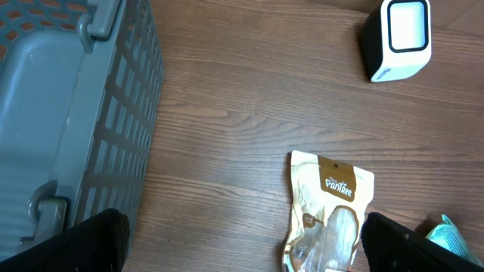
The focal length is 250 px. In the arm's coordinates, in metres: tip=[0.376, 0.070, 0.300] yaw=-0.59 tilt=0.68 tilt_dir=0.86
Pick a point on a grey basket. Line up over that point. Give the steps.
Grey basket: at (86, 32)
Spot straight below the gripper: (222, 199)
Error right in the picture ~ -0.098 m
Error up in the picture ~ 0.112 m
Picture right, in the arm's axes = (cos(yaw), sin(yaw)) = (cos(-0.59), sin(-0.59)) = (0.831, -0.556)
Picture up, in the arm's axes = (-sin(yaw), cos(yaw)) = (0.556, 0.831)
Move = error right * picture right + error up * picture up = -0.098 * (0.831, -0.556) + 0.112 * (0.556, 0.831) = (-0.019, 0.148) m
Goal = tip + move = (0.376, 0.070) + (-0.019, 0.148) = (0.357, 0.218) m
Distance to move = sqrt((-0.019)**2 + 0.148**2) = 0.149 m
Already lined up (within 0.02 m)? 0.149 >= 0.02, so no
